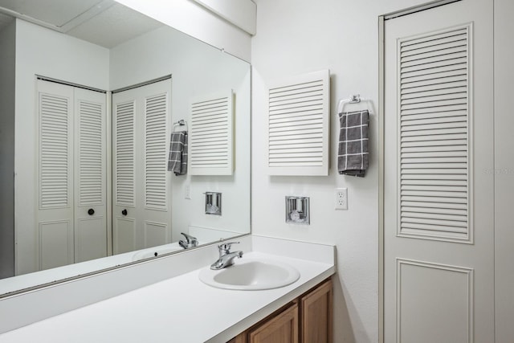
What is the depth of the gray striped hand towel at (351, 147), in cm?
160.4
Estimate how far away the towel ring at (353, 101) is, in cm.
165.9
